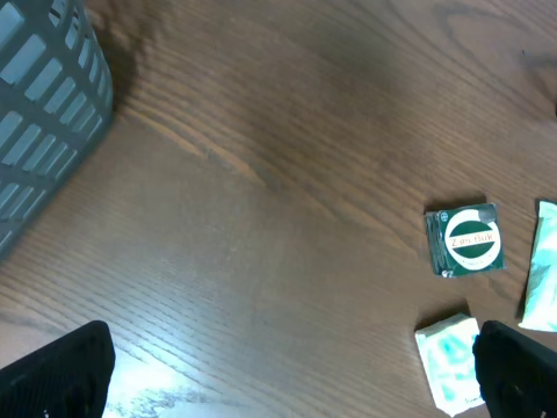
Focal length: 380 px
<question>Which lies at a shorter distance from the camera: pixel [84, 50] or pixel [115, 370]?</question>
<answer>The nearer one is pixel [84, 50].</answer>
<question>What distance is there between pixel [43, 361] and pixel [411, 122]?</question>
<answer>My estimate is 14.5 inches.</answer>
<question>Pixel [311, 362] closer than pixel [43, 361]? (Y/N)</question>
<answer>N</answer>
